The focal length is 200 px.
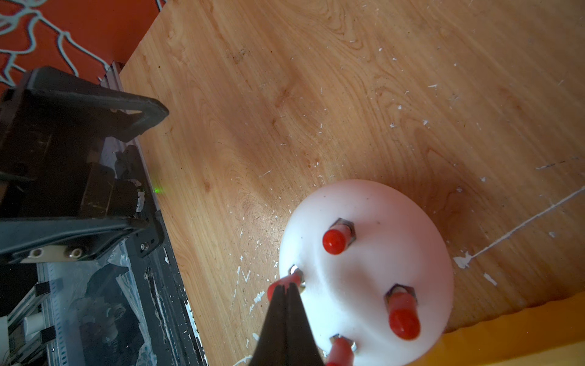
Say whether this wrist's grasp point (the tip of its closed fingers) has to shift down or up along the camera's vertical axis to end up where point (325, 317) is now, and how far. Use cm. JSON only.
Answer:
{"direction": "down", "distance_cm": 1.7}

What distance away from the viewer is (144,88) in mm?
409

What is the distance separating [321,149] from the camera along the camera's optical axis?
241 mm

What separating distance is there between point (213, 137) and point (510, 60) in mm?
338

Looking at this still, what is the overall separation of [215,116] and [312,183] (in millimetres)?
185

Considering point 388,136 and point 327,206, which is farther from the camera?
point 388,136

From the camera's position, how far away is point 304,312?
0.075 m

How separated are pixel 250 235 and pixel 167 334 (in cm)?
23.1

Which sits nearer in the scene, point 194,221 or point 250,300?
point 250,300

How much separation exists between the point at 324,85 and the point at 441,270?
20.3 cm

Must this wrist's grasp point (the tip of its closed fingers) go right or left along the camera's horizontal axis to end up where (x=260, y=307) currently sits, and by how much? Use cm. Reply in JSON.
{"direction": "left", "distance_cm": 3.3}

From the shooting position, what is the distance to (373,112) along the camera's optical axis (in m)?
0.218

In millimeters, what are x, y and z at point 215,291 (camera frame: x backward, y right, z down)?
(-298, -102, 154)

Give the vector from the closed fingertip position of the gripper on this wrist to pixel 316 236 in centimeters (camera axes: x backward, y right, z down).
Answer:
(-2.8, 1.7, -1.8)

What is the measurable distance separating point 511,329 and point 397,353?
0.110m

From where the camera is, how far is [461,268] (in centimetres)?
17.9

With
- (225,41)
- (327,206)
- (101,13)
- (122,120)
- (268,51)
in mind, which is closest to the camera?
(327,206)

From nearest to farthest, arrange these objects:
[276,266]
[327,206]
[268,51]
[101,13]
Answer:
[327,206], [276,266], [268,51], [101,13]

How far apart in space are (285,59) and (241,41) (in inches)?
3.36

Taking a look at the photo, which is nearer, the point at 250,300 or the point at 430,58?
the point at 430,58

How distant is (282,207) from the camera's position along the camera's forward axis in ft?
0.850

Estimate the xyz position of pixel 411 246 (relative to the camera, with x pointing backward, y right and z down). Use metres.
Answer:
(-0.110, 0.067, 0.034)

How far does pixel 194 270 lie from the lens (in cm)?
31.9

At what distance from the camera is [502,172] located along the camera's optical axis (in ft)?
0.560

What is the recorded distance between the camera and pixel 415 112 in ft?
0.660

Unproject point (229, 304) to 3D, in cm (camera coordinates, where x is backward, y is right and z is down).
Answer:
(-28.7, -8.0, 16.4)

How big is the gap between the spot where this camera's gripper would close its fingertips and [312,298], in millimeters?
23
